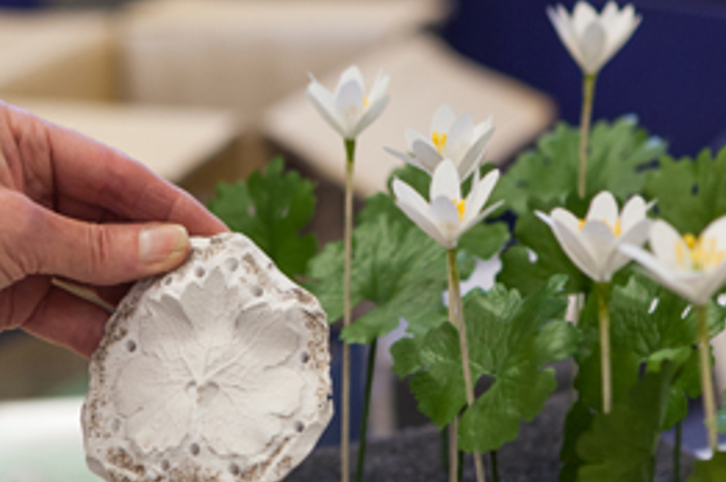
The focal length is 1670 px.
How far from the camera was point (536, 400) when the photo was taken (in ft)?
2.11

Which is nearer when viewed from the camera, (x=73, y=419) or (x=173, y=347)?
(x=173, y=347)

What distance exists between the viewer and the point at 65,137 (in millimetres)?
794

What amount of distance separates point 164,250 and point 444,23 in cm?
198

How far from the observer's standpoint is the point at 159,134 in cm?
129

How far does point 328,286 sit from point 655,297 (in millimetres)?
159

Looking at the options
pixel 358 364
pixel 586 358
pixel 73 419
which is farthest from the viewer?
pixel 73 419

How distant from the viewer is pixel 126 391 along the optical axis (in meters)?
0.72

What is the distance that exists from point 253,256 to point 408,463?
6.8 inches

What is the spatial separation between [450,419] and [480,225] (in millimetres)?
137

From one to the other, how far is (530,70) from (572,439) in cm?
186

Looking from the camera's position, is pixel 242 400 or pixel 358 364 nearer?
pixel 242 400

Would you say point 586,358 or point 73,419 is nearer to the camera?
point 586,358

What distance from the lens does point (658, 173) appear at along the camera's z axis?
0.83m

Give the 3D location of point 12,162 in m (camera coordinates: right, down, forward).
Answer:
(-0.16, -0.04, 0.78)

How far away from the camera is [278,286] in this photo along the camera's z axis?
2.38 feet

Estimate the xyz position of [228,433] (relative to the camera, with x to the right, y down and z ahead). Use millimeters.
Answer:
(-57, 82, 710)

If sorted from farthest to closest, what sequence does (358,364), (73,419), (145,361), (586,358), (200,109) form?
(200,109), (73,419), (358,364), (145,361), (586,358)

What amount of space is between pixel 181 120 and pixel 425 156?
2.32 ft

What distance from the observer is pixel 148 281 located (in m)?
0.73

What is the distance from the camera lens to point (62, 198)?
813 millimetres

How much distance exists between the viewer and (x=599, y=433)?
581 mm

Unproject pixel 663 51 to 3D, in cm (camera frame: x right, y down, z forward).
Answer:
(37, -24, 214)
